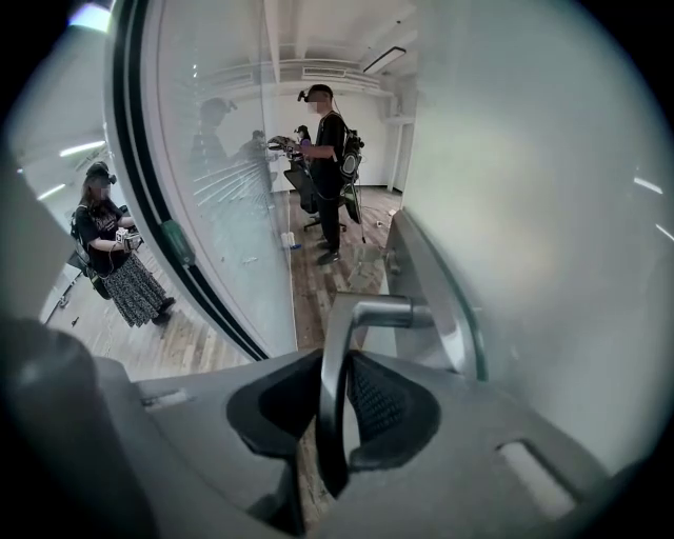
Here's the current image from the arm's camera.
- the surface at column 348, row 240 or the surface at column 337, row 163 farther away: surface at column 348, row 240
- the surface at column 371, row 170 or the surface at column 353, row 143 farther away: surface at column 371, row 170
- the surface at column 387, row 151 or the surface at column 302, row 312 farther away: surface at column 387, row 151
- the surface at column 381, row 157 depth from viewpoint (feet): 13.1
